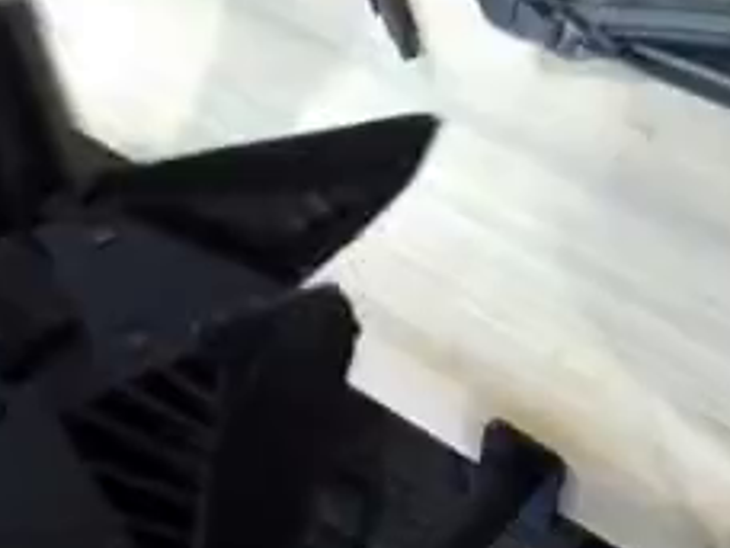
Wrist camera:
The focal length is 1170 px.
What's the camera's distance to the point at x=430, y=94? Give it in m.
It's about 0.502 m away.
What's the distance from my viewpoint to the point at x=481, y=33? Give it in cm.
That's 46.4 cm.
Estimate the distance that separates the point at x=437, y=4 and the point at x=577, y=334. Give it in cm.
Close to 15.7 cm.
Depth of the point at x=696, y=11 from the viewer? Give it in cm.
Depth: 28.1 cm.
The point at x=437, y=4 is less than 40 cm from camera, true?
no
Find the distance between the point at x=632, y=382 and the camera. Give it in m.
About 0.508 m.
